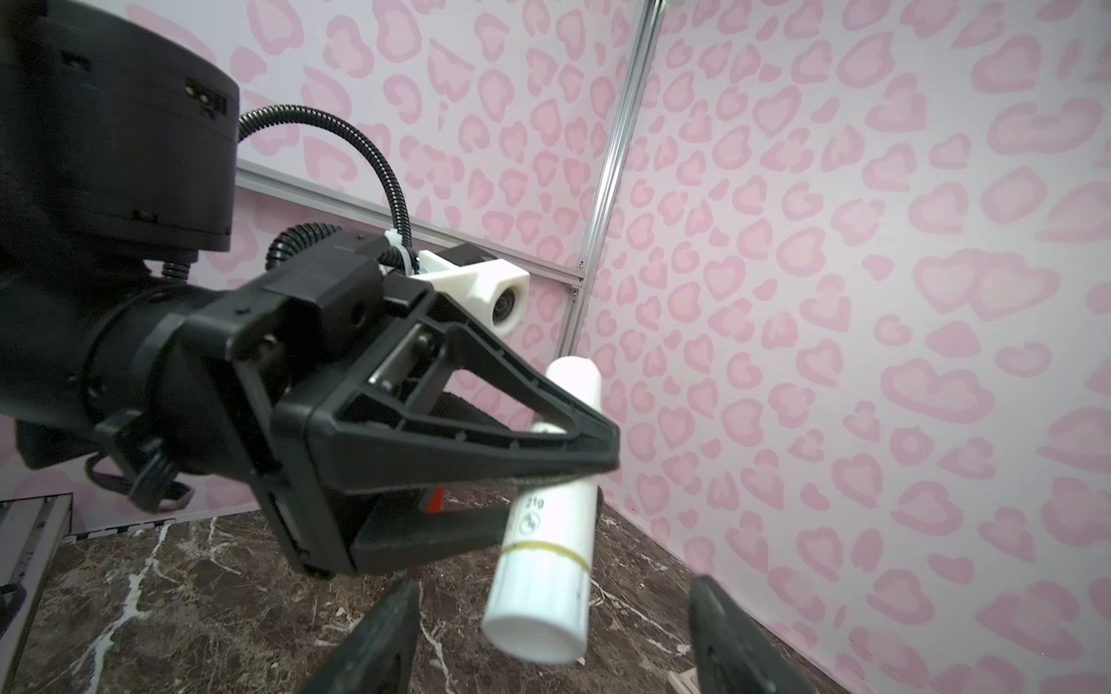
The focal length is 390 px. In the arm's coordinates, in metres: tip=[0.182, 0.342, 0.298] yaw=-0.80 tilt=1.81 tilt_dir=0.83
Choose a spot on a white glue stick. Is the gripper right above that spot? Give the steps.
White glue stick: at (538, 605)
Going straight down, the gripper lands at: (544, 583)
Error right in the picture ≈ -0.001 m
Error up in the picture ≈ -0.005 m
Picture right, in the arm's axes = (cos(yaw), sin(yaw)) = (cos(-0.80), sin(-0.80)) = (0.697, -0.717)
Picture up, in the arm's axes = (-sin(yaw), cos(yaw)) = (0.717, 0.697)
Move = error right × picture right + error up × picture up = -0.001 × (0.697, -0.717) + (-0.005) × (0.717, 0.697) = (-0.004, -0.003) m
Goal = tip + move = (0.182, 0.342) + (-0.004, -0.003) = (0.178, 0.339) m
Distance to move = √((-0.004)² + (-0.003)²) = 0.005 m
Lined up (within 0.02 m)? 0.005 < 0.02, so yes
